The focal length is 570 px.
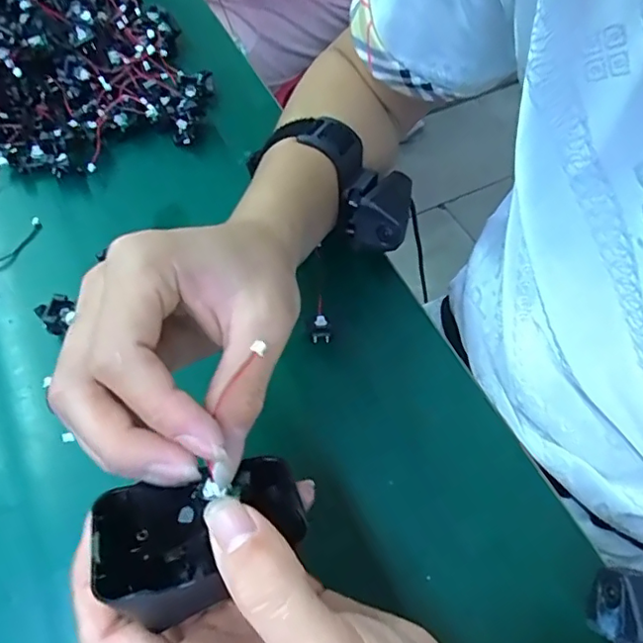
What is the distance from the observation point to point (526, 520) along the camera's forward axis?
0.301 metres

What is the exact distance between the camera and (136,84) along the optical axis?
433 millimetres

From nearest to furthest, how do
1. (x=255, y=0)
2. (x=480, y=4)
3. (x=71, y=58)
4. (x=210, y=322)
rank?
(x=210, y=322)
(x=480, y=4)
(x=71, y=58)
(x=255, y=0)

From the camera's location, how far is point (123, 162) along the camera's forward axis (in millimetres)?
420

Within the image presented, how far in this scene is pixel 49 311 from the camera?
0.318 metres

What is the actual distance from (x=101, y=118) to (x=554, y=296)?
338 millimetres

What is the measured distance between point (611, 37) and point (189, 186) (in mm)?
279

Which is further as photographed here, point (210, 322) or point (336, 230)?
point (336, 230)

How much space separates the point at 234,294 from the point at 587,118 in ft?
0.577

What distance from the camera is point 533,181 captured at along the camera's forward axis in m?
0.286

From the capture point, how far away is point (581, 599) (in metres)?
0.264

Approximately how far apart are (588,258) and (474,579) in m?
0.172

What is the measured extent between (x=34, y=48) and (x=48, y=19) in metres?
0.026

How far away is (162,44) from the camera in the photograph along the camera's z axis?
482 mm

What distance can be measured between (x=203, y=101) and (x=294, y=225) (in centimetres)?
23.4

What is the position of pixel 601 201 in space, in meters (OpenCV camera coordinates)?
(0.135, -0.058, 0.276)

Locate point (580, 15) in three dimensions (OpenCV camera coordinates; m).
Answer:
(0.104, -0.123, 0.230)

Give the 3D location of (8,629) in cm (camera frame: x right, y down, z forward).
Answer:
(-14.1, 13.8, 25.7)

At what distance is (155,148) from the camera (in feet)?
1.414

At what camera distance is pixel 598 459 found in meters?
0.351

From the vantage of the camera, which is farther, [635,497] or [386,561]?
[635,497]

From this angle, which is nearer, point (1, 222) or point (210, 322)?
point (210, 322)

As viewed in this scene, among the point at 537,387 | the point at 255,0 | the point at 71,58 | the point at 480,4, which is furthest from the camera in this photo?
the point at 255,0
